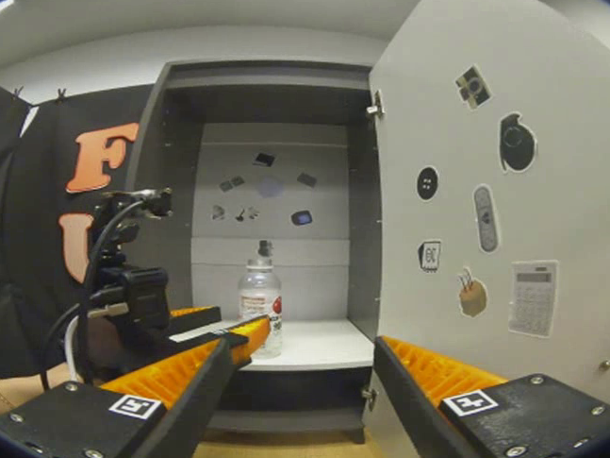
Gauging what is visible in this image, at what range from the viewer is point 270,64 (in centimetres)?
48.3

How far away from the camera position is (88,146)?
2.648 ft

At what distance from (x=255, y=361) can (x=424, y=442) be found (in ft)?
1.436

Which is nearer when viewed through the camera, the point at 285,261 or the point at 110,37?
the point at 285,261

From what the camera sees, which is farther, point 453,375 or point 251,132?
point 251,132

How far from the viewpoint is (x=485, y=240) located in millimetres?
193

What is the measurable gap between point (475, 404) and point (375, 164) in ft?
1.555

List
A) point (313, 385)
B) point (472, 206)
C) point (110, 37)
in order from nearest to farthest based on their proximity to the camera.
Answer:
point (472, 206), point (313, 385), point (110, 37)

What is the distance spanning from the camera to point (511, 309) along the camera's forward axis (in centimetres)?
15.7

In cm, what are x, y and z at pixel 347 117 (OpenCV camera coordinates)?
(10.5, -30.9, 68.2)

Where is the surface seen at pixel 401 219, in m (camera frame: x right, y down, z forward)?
(0.121, -0.013, 0.363)

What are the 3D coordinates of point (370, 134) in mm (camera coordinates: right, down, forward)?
(122, -200, 526)

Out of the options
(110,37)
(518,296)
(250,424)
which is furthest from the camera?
(110,37)

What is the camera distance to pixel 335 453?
462 mm

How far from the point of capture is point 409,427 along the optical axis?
8.3cm

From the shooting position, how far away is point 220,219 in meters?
0.722

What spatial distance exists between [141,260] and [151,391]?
1.322 ft

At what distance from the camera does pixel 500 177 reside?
0.571 ft

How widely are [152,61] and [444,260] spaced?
5.779 ft

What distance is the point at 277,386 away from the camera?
0.684m

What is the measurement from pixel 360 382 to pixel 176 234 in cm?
62.1

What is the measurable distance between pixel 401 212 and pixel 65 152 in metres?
1.114

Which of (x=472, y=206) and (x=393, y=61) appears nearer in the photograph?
(x=472, y=206)
